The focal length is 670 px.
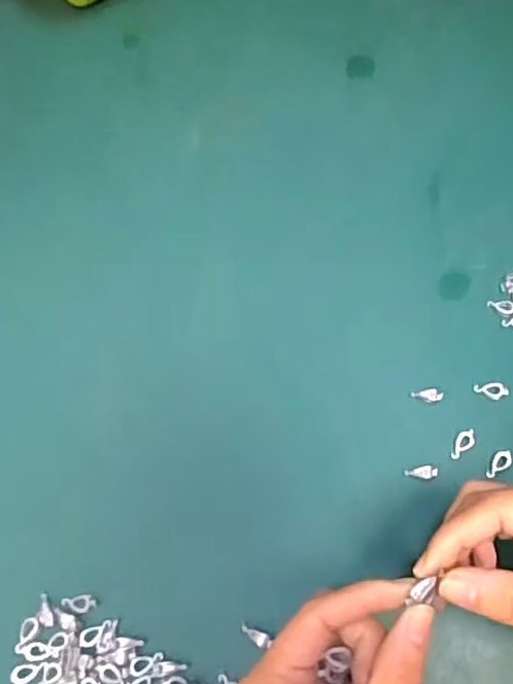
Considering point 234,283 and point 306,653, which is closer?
point 306,653

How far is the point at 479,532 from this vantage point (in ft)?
0.821

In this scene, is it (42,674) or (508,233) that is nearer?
(42,674)

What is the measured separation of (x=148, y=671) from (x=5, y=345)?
7.60 inches

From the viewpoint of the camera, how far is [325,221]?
16.43 inches

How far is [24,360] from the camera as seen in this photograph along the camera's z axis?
39.7 cm

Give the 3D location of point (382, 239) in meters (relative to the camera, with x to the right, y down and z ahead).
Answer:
(0.080, -0.064, 0.410)

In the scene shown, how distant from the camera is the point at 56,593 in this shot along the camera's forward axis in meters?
0.360

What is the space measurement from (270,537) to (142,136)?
265mm

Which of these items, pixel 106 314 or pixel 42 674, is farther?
pixel 106 314

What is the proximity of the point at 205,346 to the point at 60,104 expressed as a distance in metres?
0.195

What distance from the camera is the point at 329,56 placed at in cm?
45.8

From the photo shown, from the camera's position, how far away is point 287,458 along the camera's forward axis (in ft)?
1.250

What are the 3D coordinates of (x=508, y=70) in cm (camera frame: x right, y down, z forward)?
(17.7, -19.0, 45.2)

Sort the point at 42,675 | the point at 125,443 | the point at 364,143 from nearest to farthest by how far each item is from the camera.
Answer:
the point at 42,675
the point at 125,443
the point at 364,143

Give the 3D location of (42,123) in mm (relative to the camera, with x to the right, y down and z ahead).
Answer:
(-137, -144, 450)

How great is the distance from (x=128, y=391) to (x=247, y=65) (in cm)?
23.8

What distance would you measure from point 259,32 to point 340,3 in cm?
6.3

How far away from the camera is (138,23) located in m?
0.480

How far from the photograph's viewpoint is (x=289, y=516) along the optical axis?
368mm

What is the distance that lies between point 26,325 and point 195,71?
20.7 centimetres

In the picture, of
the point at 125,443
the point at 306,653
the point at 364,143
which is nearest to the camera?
the point at 306,653

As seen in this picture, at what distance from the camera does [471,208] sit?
41.5 cm
